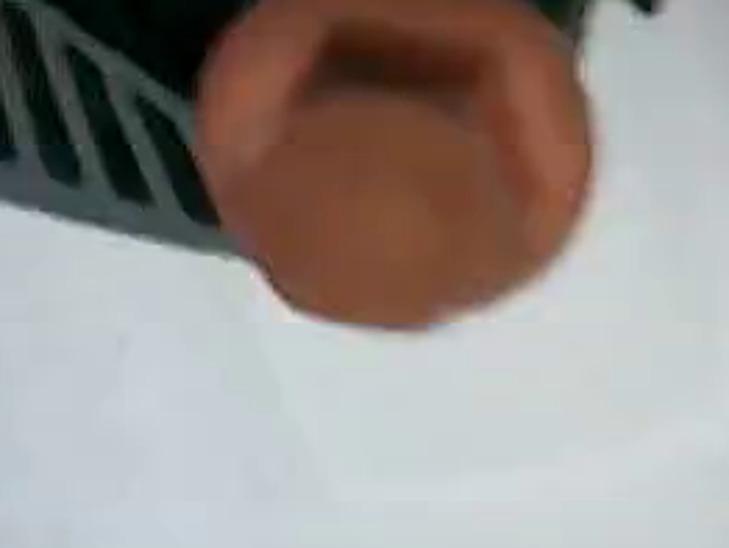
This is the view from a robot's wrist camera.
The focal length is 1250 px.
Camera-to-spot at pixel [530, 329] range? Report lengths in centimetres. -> 27.5 cm
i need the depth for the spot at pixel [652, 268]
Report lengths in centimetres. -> 28.6 cm
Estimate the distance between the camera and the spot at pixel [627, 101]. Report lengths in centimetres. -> 30.1 cm
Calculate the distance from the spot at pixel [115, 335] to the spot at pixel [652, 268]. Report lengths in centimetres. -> 12.1 cm
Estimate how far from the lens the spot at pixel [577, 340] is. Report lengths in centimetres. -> 27.6 cm
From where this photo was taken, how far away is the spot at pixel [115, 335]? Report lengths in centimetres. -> 25.5 cm
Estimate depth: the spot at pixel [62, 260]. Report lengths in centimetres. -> 25.9 cm
